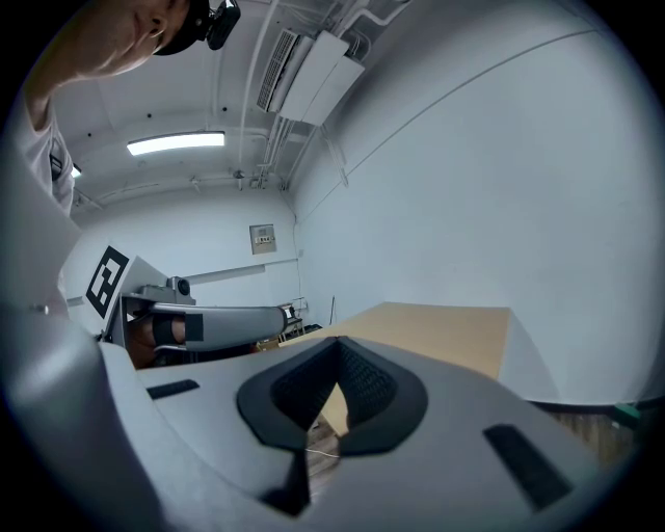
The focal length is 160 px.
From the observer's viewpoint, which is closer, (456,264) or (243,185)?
(456,264)

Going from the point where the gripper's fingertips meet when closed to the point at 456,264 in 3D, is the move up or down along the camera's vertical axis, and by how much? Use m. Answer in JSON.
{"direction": "up", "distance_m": 0.042}

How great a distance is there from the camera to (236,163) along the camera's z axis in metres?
2.169

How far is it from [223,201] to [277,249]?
55.15 inches

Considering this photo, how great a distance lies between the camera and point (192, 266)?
211.4 cm

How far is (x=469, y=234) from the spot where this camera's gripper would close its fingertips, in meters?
1.048

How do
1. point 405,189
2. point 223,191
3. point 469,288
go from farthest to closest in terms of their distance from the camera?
point 223,191
point 405,189
point 469,288

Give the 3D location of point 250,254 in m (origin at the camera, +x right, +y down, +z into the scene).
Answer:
(-1.561, -0.159, 2.652)

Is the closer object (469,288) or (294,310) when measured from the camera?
(469,288)

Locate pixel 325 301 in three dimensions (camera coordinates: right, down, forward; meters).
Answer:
(-0.174, 0.633, 2.487)

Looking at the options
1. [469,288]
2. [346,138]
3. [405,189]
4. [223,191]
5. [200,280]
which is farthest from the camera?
[223,191]

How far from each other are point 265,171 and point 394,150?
2335 mm

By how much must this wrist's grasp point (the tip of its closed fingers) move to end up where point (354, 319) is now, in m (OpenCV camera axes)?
(0.143, 0.369, 1.016)

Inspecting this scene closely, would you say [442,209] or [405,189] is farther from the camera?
[405,189]

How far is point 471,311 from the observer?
0.742 meters

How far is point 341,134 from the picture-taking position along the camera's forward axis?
1.510 meters

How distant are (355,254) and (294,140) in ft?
6.505

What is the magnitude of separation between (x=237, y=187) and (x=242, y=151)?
0.797 meters

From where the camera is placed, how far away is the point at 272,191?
2.942 meters

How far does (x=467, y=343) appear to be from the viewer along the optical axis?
499mm

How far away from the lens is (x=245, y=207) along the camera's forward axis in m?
2.654

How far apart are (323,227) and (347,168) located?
2.820 ft

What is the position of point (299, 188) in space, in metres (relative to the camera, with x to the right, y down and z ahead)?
(-0.674, -1.361, 2.680)

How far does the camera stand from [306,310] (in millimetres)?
3196

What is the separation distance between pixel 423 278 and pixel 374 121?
1.432 m

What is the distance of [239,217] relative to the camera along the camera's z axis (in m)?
2.586

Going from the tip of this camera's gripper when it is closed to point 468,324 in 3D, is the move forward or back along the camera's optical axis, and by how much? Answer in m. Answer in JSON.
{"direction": "forward", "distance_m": 0.523}
